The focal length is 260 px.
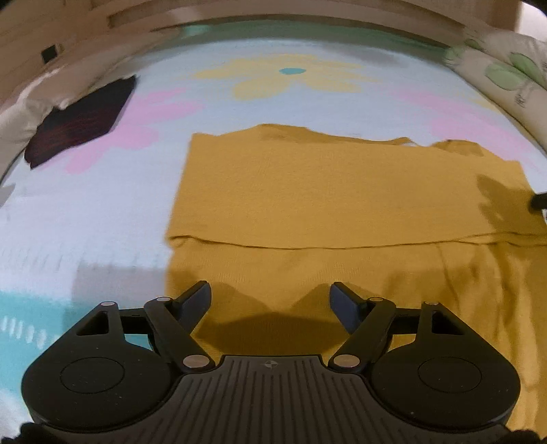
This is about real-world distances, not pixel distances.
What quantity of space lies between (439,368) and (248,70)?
474 millimetres

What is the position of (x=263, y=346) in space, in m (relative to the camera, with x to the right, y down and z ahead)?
(-0.004, 0.063, 0.126)

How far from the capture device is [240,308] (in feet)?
0.456

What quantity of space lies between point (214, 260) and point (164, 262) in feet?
0.118

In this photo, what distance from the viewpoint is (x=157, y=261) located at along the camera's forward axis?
162mm

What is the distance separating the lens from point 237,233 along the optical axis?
0.556 ft

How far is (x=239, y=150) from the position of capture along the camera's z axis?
0.753 feet

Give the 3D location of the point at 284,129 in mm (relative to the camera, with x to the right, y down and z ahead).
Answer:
(14, -106, 254)

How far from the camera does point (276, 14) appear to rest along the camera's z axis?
0.661 metres

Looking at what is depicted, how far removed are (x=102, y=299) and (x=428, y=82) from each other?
0.616 m

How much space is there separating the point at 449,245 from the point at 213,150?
0.221 metres

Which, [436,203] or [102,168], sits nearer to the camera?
[436,203]

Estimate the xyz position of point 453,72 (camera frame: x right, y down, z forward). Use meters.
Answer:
(0.525, -0.453, 0.481)

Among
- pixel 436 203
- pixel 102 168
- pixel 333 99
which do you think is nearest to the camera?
pixel 436 203

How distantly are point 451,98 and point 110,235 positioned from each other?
1.857ft

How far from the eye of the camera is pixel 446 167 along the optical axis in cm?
20.2

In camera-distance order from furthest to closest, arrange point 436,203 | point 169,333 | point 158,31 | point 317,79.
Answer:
1. point 158,31
2. point 317,79
3. point 436,203
4. point 169,333

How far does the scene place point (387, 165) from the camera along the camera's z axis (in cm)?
20.7

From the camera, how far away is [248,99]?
12.18 inches

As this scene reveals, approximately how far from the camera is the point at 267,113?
11.16 inches

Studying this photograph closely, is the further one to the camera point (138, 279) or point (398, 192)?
point (398, 192)

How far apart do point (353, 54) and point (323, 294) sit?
0.573m

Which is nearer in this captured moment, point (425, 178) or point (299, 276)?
point (299, 276)
